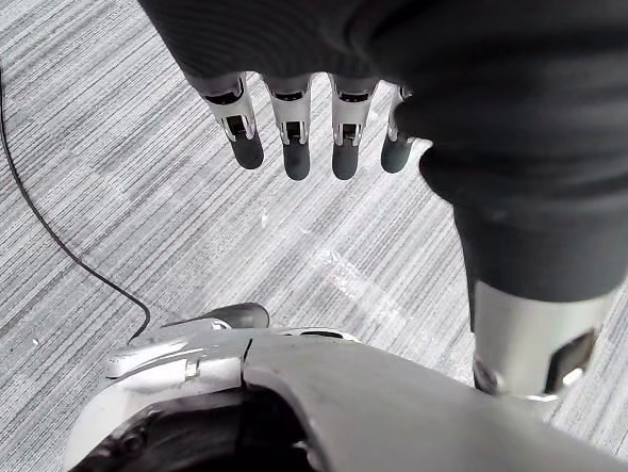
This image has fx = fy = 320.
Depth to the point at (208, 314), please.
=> I'd say 54.3 centimeters.
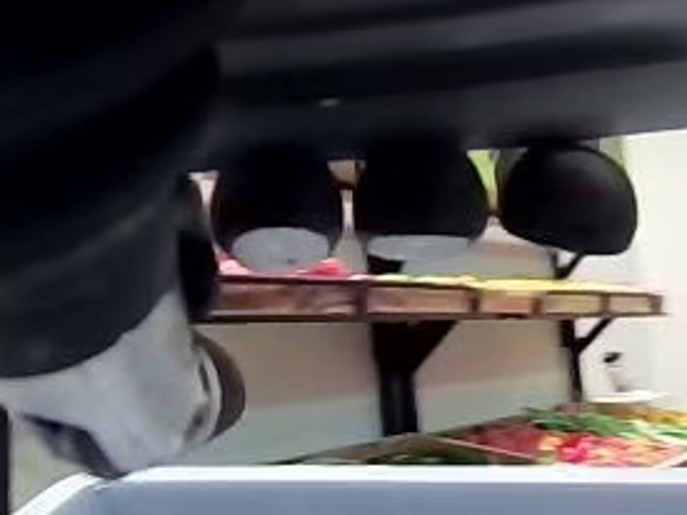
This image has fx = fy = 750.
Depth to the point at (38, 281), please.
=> I'd say 6.4 centimeters.
